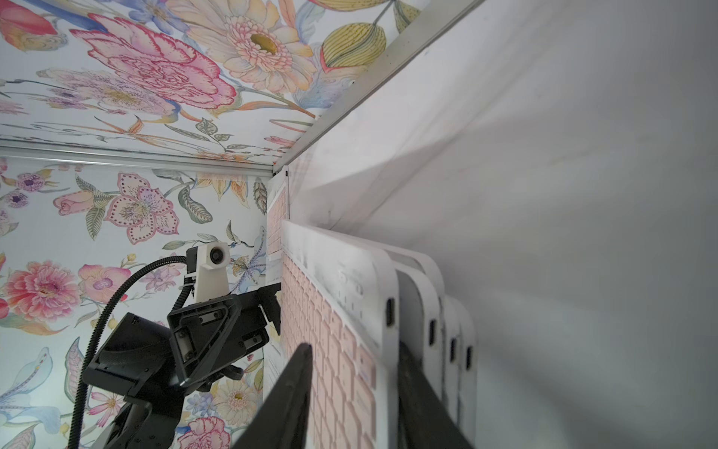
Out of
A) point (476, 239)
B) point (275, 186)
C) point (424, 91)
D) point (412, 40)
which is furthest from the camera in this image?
point (275, 186)

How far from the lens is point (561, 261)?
7.0cm

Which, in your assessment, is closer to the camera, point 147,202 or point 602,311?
point 602,311

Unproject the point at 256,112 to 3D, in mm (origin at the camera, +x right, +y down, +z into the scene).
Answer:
(-132, -135, 353)

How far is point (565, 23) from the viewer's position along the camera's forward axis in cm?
7.1

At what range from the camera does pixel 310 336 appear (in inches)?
6.53

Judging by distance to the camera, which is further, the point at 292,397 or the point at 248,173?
the point at 248,173

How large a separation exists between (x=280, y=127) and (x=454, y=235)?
36.7 centimetres

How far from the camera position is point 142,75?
27.4 cm

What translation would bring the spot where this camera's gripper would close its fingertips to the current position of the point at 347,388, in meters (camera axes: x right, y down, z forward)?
(-0.002, 0.014, 0.005)

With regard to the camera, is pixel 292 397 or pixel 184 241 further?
pixel 184 241

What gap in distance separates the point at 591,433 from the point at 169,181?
2.659ft

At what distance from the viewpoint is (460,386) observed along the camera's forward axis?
0.091 metres

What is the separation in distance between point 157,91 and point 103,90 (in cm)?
7.0

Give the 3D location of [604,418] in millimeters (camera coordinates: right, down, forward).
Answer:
(63, 47, 62)

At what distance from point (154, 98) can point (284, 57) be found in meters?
0.228

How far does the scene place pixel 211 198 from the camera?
698 mm

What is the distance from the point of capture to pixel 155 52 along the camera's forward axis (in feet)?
0.766

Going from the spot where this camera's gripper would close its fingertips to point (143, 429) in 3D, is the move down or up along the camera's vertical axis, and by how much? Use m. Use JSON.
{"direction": "down", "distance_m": 0.178}

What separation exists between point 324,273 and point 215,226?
674 mm

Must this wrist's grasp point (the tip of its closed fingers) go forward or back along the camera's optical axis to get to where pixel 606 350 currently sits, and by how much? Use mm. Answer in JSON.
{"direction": "back", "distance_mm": 33}

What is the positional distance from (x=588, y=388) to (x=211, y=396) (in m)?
0.907

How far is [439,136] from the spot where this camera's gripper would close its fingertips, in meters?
0.095

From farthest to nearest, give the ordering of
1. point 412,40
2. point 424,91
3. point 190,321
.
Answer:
point 190,321, point 412,40, point 424,91

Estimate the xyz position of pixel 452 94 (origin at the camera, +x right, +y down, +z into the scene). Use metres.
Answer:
(0.043, -0.048, 0.107)

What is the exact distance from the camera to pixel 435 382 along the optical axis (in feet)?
0.281

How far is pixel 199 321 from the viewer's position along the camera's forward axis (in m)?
0.246
